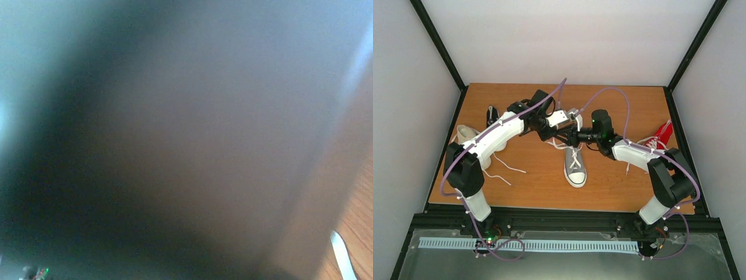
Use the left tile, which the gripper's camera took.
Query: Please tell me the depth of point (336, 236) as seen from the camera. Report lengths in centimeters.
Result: 22.7
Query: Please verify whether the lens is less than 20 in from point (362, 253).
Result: Yes.
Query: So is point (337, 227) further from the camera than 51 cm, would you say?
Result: No.
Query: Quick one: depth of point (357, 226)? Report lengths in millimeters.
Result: 225
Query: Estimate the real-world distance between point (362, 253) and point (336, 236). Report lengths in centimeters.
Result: 2.3
